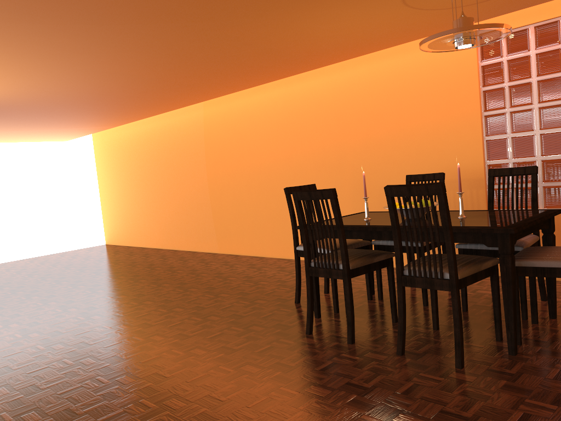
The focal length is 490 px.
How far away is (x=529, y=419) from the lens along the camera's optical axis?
163 cm

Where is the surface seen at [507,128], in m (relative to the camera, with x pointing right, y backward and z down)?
(1.59, -3.39, -0.57)

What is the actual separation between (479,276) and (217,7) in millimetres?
1752

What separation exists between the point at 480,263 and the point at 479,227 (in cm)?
17

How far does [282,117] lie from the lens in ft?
16.0

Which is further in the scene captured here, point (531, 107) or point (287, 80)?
point (287, 80)

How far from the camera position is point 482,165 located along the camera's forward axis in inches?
139

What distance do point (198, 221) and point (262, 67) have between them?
112 inches

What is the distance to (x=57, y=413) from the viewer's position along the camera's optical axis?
203 centimetres

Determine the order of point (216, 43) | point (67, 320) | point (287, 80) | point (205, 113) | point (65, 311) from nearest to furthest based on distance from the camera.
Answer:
point (216, 43), point (67, 320), point (65, 311), point (287, 80), point (205, 113)

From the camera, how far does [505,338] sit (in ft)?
7.73

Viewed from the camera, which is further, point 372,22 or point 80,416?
point 372,22

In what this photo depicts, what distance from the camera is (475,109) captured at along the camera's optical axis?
3523 mm

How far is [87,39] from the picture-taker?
2617 millimetres

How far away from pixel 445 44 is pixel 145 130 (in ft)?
16.7

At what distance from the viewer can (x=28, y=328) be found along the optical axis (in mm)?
3382

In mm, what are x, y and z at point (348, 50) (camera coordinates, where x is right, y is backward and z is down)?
(481, -3429, -1131)

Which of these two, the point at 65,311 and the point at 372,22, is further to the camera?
the point at 65,311

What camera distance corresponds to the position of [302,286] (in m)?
3.80

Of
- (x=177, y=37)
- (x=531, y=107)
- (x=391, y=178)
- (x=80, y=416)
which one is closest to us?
(x=80, y=416)

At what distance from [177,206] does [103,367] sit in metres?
4.04

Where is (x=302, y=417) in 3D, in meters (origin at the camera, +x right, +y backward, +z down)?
(0.08, -1.79, 0.76)

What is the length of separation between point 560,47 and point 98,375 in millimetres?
3337
